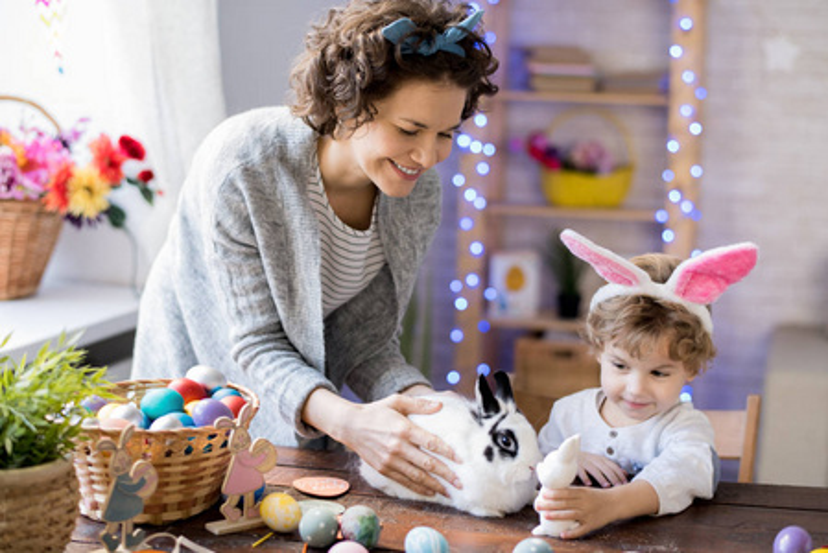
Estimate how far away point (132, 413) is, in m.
1.33
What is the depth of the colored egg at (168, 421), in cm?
129.3
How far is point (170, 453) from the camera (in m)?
1.29
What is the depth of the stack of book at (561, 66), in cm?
354.7
